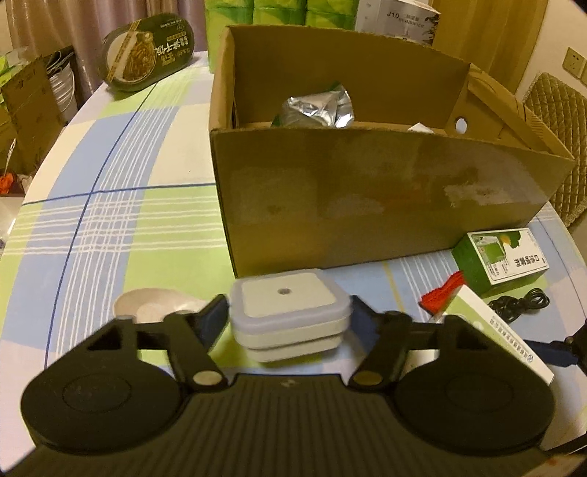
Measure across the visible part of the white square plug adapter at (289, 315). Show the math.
Physical size: about 5.7 cm
Opposite edges: (231, 324), (352, 306)
Apparent size = sqrt((352 - 231)^2 + (324 - 306)^2) = 122 px
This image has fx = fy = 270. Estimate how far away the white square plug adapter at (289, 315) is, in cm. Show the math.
Distance from the camera = focal length * physical size / apparent size = 270 * 5.7 / 122 = 12.6 cm
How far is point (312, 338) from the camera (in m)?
0.12
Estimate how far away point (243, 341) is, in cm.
11.7
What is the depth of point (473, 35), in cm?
49.1
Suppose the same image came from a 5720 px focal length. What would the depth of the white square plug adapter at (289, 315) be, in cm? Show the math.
Distance from the camera = focal length * physical size / apparent size = 5720 * 5.7 / 122 = 267.2 cm
